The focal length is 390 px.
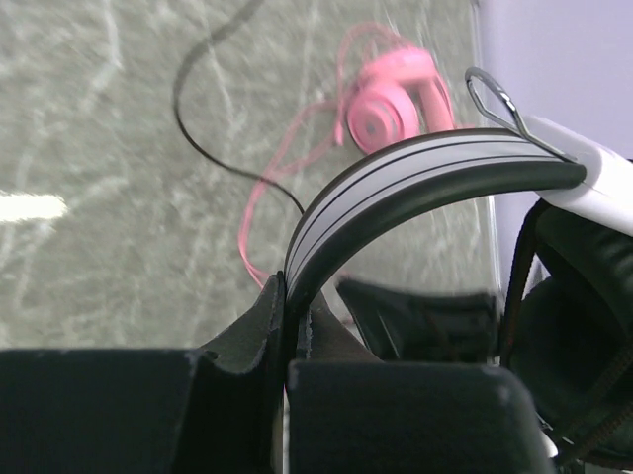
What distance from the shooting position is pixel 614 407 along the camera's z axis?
0.152 meters

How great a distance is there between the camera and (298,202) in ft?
1.759

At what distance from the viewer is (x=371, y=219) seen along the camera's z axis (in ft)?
0.319

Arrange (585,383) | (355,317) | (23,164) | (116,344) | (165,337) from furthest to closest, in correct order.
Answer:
1. (165,337)
2. (116,344)
3. (23,164)
4. (355,317)
5. (585,383)

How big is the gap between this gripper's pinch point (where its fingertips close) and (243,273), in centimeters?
35.4

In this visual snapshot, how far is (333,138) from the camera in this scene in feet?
1.876

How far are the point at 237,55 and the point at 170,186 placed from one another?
195 millimetres

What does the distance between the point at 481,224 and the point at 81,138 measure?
667 mm

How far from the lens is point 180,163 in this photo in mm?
457

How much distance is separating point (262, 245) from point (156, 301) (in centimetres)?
14.5

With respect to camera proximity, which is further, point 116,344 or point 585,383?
point 116,344

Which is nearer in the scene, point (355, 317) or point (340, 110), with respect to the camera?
point (355, 317)

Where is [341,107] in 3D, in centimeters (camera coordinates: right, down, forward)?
(4.0, -19.8, 57.9)

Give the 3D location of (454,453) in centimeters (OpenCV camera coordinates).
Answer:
(1.1, 1.7, 3.1)

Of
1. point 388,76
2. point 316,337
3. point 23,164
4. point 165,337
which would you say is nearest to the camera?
point 316,337

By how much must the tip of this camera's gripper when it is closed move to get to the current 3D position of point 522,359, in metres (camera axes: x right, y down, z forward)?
(0.107, 0.041, 0.038)

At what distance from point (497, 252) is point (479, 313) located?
1.790 feet

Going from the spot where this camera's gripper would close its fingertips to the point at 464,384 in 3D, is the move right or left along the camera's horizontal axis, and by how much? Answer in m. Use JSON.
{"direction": "right", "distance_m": 0.019}

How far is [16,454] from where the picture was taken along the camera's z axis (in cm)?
3.0

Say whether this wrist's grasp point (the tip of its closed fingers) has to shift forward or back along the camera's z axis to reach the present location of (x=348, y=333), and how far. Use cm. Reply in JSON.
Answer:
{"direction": "back", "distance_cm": 5.4}

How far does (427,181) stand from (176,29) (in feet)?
1.559

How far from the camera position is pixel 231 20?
495 mm

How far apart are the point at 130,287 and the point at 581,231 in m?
0.421

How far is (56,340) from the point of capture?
0.387 m

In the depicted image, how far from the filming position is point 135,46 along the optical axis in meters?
0.434

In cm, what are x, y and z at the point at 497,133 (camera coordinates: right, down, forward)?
(5.0, -2.9, 10.4)
